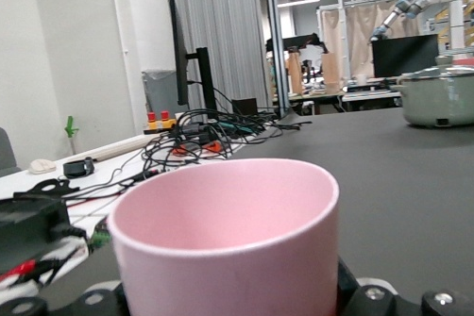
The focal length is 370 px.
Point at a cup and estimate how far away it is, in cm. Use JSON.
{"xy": [209, 274], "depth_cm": 7.9}
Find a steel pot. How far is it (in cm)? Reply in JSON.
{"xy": [447, 94], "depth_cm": 95.2}
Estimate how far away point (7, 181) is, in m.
1.008
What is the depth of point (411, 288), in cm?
29.9
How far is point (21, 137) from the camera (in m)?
2.332
